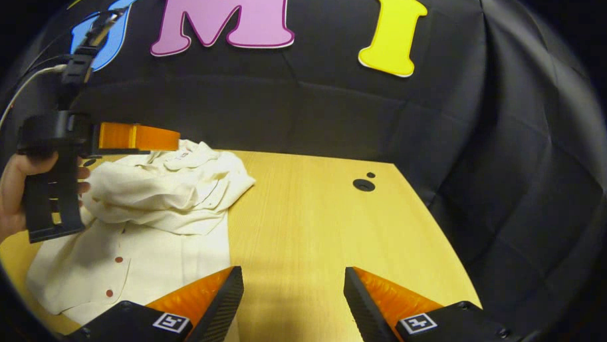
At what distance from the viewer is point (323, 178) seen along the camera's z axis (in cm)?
46.4

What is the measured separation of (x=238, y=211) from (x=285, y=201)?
89 mm

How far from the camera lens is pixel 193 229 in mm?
279

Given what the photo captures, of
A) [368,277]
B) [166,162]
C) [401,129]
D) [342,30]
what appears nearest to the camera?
[368,277]

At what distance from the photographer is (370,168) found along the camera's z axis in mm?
522

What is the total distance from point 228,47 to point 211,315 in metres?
0.512

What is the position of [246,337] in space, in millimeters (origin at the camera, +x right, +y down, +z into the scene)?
(-58, 200, 154)

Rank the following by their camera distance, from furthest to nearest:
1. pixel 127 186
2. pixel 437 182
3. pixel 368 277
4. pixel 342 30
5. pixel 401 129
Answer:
pixel 437 182
pixel 401 129
pixel 342 30
pixel 127 186
pixel 368 277

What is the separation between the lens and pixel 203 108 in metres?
0.479

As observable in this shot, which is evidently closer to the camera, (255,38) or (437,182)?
(255,38)

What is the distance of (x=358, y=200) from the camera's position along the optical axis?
39.8 cm

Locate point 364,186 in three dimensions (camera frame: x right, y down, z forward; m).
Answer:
(0.133, 0.037, 0.446)

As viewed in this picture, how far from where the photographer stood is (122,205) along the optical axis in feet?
0.857

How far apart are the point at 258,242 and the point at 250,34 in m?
0.466

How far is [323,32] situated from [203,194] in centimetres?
44.4

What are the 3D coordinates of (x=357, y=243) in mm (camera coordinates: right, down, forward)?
(83, 124, 297)

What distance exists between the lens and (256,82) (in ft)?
1.457

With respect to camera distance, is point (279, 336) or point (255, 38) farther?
point (255, 38)

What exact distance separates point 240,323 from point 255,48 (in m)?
0.544

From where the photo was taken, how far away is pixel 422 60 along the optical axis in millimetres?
409

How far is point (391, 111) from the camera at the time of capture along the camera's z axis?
1.662 ft

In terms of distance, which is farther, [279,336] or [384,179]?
[384,179]

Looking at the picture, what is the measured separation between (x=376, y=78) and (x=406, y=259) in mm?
441
